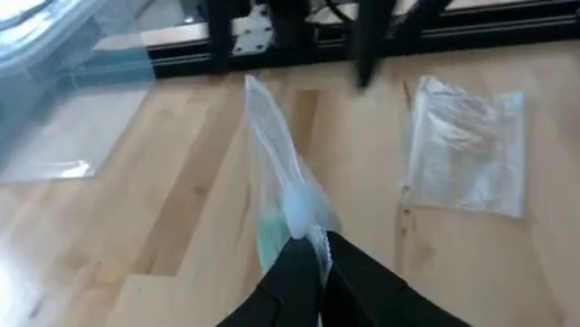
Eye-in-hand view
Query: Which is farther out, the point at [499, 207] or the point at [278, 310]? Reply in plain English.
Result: The point at [499, 207] sits farther back.
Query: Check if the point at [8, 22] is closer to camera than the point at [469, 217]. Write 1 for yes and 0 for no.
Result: 0
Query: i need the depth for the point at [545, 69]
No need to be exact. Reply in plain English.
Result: Roughly 46 centimetres.
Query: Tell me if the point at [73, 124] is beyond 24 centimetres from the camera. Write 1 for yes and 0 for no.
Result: 1
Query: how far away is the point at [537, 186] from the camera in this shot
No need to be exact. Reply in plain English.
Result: Its depth is about 34 centimetres.
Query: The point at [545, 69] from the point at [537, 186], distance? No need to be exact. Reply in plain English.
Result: It's about 18 centimetres.
